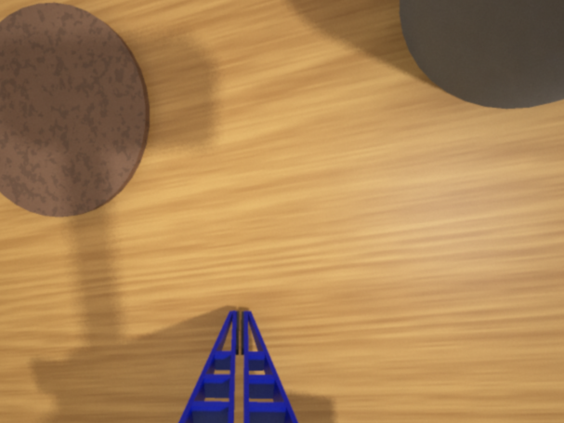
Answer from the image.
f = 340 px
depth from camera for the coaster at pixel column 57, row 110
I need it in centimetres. approx. 14.1 cm
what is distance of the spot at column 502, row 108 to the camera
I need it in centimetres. approx. 13.0 cm
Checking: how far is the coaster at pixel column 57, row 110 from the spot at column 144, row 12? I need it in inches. approx. 2.3 in
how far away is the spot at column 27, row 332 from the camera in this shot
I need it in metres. approx. 0.161 m
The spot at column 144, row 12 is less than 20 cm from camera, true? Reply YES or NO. YES
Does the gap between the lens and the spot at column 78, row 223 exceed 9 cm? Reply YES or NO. YES
